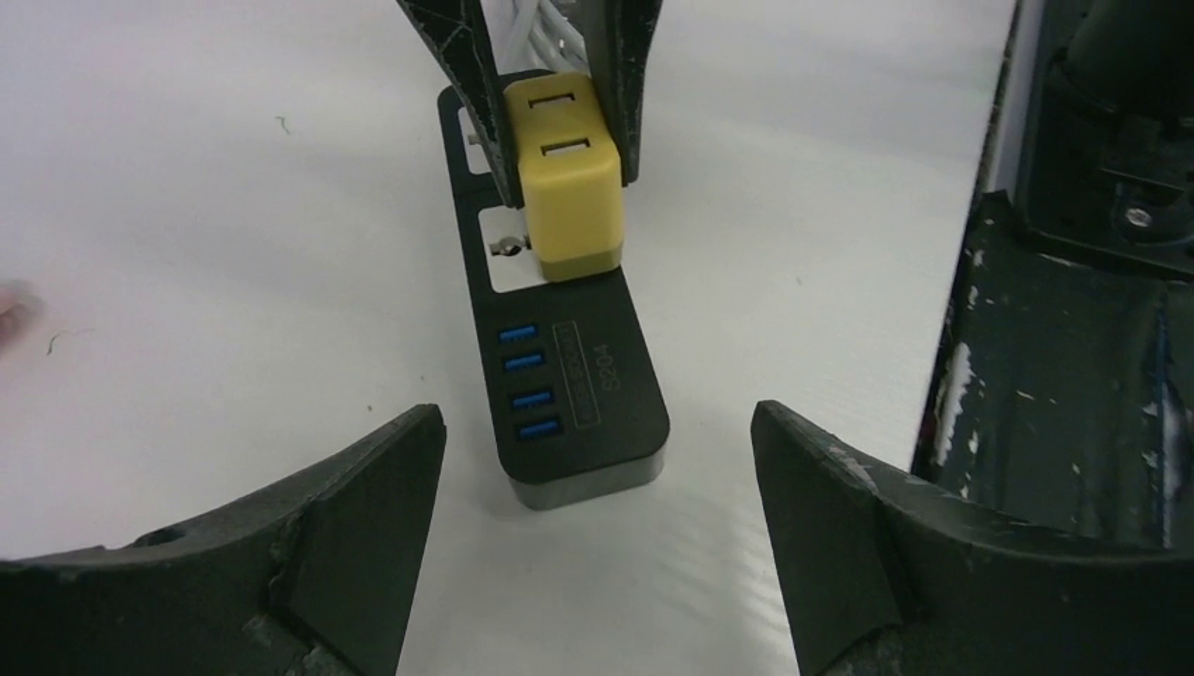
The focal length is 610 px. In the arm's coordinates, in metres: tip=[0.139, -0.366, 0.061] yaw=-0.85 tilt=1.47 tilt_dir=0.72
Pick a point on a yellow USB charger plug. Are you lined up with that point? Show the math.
Yellow USB charger plug: pixel (569, 161)
Spot straight below the gripper: (605, 451)
Offset right in the picture ≈ -0.004 m
Offset up in the picture ≈ 0.056 m
Picture right, in the arm's axes = (cos(yaw), sin(yaw)) = (cos(-0.85), sin(-0.85)) = (0.660, -0.751)
Picture up, in the arm's axes = (-sin(yaw), cos(yaw)) = (0.751, 0.660)
Move = offset right * picture right + offset up * picture up = -0.004 * (0.660, -0.751) + 0.056 * (0.751, 0.660) = (0.039, 0.040) m
New position = tip + move = (0.139, -0.366) + (0.039, 0.040) = (0.178, -0.326) m
Distance to move = sqrt(0.039^2 + 0.040^2) = 0.056 m
Lined up (within 0.02 m)? 0.056 >= 0.02, so no
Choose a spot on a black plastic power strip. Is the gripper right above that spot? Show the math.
Black plastic power strip: pixel (577, 411)
Spot straight below the gripper: (605, 451)
Offset right in the picture ≈ -0.007 m
Offset up in the picture ≈ 0.012 m
Picture right, in the arm's axes = (cos(yaw), sin(yaw)) = (cos(-0.85), sin(-0.85)) = (0.660, -0.751)
Picture up, in the arm's axes = (-sin(yaw), cos(yaw)) = (0.751, 0.660)
Move = offset right * picture right + offset up * picture up = -0.007 * (0.660, -0.751) + 0.012 * (0.751, 0.660) = (0.004, 0.013) m
New position = tip + move = (0.139, -0.366) + (0.004, 0.013) = (0.143, -0.353) m
Distance to move = sqrt(0.004^2 + 0.013^2) = 0.014 m
Lined up (within 0.02 m)? 0.014 < 0.02, so yes
